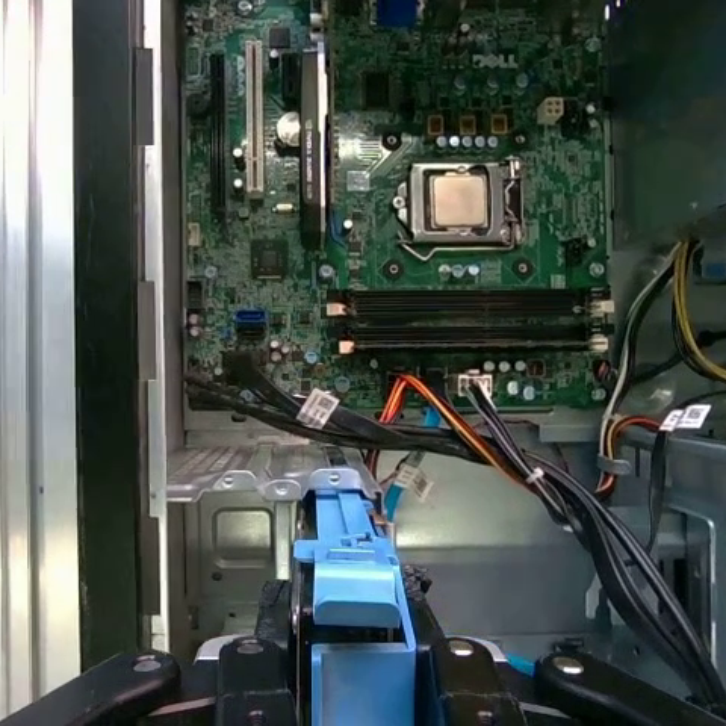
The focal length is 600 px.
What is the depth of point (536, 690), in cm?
10.4
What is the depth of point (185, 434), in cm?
35.4
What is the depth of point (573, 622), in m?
0.367
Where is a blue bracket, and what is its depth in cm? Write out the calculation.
Position in the image: (363, 684)
Edge pixels: (314, 613), (407, 603)
Apparent size = √((407 − 314)² + (613 − 603)²) = 94 px
Physical size ≈ 1.9 cm
Distance from the camera = focal length × physical size ÷ apparent size = 600 × 1.9 ÷ 94 = 12.1 cm
